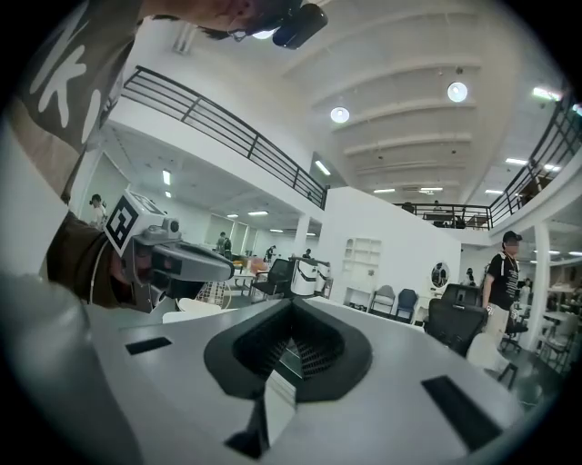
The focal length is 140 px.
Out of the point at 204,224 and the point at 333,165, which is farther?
the point at 204,224

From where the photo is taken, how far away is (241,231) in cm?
742.6

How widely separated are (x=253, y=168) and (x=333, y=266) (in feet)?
10.589

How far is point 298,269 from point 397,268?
2449mm

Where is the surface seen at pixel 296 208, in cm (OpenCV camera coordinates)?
(13.1, -62.4, 357.5)

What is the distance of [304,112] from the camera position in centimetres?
373.4

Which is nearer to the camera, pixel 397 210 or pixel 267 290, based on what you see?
pixel 267 290

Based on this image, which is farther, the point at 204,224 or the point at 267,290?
the point at 204,224

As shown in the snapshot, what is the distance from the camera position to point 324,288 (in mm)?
3328

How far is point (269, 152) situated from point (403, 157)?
590.3 centimetres

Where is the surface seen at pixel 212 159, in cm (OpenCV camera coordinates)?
(-135.9, -125.7, 200.9)

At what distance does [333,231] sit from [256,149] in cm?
303.7

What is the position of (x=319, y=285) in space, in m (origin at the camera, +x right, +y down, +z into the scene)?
(0.734, 1.382, 3.337)

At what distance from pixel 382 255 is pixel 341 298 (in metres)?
1.492

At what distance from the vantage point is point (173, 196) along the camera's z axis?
15.698ft

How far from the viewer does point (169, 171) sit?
2.329m

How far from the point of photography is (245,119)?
8.430ft

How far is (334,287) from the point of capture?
318.7 centimetres

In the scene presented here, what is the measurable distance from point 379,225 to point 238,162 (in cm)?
369.6

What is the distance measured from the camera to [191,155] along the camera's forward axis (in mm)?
1799

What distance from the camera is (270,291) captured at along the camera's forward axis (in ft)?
7.272

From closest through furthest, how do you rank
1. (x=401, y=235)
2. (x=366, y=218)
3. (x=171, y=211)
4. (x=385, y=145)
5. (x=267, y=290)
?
1. (x=267, y=290)
2. (x=401, y=235)
3. (x=366, y=218)
4. (x=385, y=145)
5. (x=171, y=211)

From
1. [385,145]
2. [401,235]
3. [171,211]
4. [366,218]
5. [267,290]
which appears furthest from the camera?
[171,211]
